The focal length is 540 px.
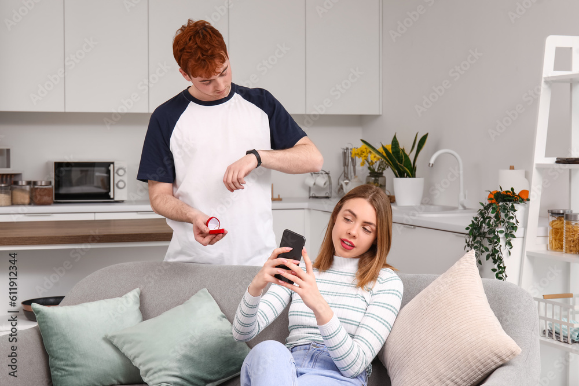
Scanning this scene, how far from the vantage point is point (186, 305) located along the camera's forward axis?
173 centimetres

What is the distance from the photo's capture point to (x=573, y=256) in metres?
2.02

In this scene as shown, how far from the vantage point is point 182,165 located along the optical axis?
1746 mm

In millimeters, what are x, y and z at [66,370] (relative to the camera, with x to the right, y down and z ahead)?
(-664, 527, 1596)

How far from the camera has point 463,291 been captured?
1370 mm

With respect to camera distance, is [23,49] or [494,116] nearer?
[494,116]

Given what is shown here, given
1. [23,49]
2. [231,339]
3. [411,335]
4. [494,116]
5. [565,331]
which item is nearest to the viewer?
[411,335]

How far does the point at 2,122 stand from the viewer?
3924mm

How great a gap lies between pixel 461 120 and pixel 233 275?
203cm

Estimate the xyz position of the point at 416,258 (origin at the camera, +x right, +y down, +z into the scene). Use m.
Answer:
(0.66, 0.35, 2.81)

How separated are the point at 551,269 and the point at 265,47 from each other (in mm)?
2545

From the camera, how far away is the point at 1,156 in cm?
379

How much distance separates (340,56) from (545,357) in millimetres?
2603

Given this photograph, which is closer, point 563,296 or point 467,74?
point 563,296

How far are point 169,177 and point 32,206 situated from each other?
222 cm

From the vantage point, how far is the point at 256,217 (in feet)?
5.82

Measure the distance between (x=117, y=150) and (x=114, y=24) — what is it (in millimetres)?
949

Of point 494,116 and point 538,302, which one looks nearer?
point 538,302

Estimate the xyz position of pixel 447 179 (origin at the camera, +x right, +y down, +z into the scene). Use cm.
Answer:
(100, -9, 341)

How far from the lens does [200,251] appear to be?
183 cm

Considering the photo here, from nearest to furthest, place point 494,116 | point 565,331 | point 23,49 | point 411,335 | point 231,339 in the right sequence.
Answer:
point 411,335, point 231,339, point 565,331, point 494,116, point 23,49

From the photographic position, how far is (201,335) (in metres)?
1.64

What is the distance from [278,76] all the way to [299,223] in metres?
1.11
